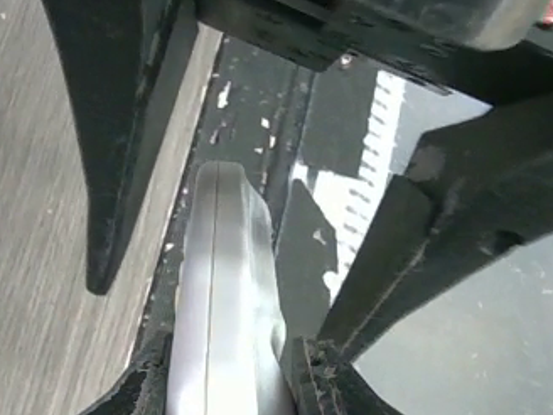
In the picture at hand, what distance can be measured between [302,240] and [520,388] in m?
0.204

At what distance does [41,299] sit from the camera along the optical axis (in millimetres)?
323

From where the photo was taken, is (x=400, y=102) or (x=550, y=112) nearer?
(x=550, y=112)

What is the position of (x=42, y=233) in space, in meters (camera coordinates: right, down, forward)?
(-0.107, 0.012, 0.329)

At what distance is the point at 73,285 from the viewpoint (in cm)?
33.2

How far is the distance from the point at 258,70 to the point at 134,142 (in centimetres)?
26.6

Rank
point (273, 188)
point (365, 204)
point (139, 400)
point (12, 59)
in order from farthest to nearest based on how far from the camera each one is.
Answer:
point (365, 204) > point (273, 188) > point (12, 59) > point (139, 400)

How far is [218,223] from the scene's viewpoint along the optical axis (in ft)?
0.479

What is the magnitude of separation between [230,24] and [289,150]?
9.26 inches

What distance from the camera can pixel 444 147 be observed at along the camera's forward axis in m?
0.172

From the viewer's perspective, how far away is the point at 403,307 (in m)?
0.174

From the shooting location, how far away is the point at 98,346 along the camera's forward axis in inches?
13.13

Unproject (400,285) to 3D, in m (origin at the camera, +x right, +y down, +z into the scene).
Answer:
(0.029, 0.018, 0.169)

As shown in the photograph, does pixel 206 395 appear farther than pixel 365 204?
No

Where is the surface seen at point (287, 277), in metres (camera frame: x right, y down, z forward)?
(0.006, 0.039, 0.398)

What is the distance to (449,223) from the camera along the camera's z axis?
0.502ft

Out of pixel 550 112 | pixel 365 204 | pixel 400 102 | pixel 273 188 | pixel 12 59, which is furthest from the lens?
pixel 400 102

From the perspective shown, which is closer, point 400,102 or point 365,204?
point 365,204

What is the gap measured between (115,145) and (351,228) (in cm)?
28.5

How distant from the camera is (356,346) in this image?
18.5cm

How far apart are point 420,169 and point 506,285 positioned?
0.350 metres

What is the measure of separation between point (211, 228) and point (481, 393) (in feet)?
1.237

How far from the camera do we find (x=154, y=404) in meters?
0.100
